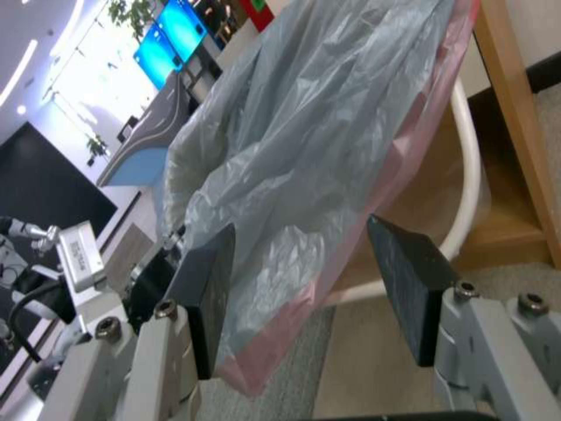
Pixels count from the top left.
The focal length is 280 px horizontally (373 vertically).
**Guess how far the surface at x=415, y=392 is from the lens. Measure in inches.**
19.4 in.

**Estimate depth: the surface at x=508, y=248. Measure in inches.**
19.0 in.

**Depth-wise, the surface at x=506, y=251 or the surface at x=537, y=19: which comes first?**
The surface at x=506, y=251.

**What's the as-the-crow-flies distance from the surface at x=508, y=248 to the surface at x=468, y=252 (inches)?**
2.3 in.

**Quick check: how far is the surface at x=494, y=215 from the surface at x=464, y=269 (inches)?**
3.9 in.

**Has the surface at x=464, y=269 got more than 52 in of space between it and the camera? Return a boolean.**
False

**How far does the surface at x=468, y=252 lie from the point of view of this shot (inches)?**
20.6 in.

